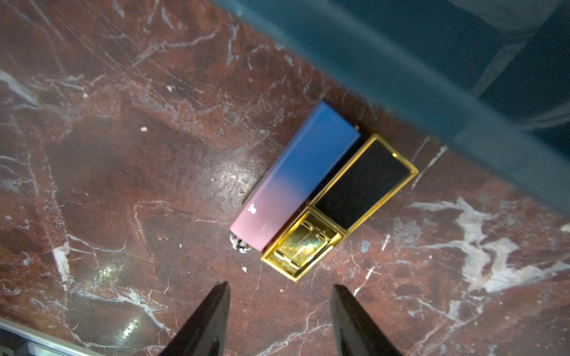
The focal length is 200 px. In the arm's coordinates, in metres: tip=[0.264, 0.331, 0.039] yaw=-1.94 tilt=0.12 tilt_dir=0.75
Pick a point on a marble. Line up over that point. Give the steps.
Marble: pixel (123, 154)
Going straight down, the gripper lands at: (281, 275)
Gap right in the image ≈ -0.089 m
Gap up in the image ≈ 0.051 m
Image right, in the arm's axes = (cos(yaw), sin(yaw)) = (cos(-1.94), sin(-1.94)) = (-0.361, -0.933)
Image up, in the arm's axes = (-sin(yaw), cos(yaw)) = (0.933, -0.361)
Move = gap right × image right + gap up × image up = -0.089 × (-0.361, -0.933) + 0.051 × (0.933, -0.361) = (0.080, 0.065) m
Goal = tip + move = (0.264, 0.331) + (0.080, 0.065) = (0.344, 0.396) m
Distance to move = √(0.080² + 0.065²) = 0.103 m
Lined up before moving (within 0.02 m)? 0.103 ≥ 0.02, so no
